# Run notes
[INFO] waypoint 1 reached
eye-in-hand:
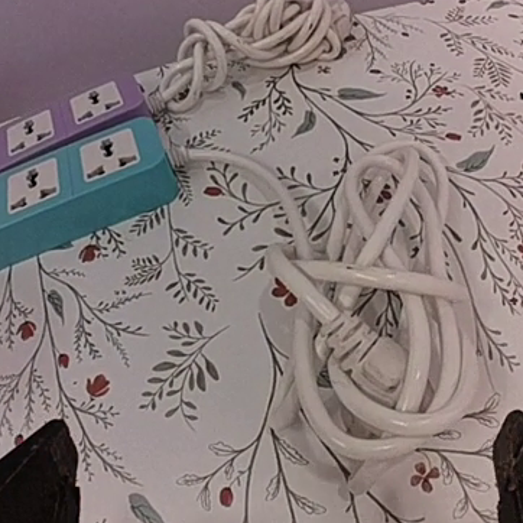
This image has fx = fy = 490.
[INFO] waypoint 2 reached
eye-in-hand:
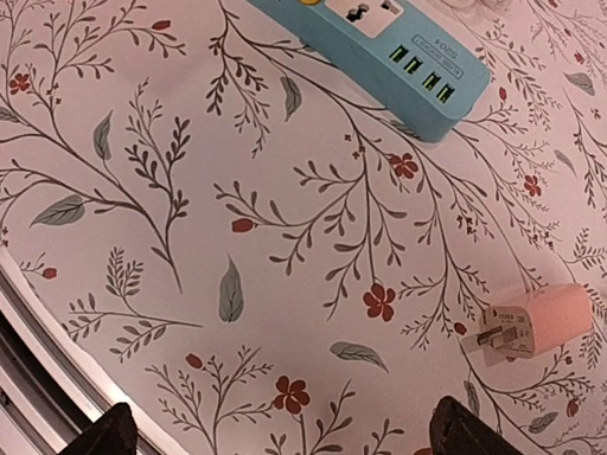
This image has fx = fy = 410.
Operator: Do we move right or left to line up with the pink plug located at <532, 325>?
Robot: right
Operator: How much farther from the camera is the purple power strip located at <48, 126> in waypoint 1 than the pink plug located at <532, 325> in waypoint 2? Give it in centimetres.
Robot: 14.5 centimeters
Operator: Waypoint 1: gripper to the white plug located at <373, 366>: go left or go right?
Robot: right
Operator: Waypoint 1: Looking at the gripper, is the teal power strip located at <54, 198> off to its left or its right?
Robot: left
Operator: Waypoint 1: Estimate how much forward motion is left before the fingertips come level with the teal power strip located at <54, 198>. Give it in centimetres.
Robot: ~16.8 centimeters
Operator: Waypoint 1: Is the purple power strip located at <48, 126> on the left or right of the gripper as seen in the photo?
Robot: left
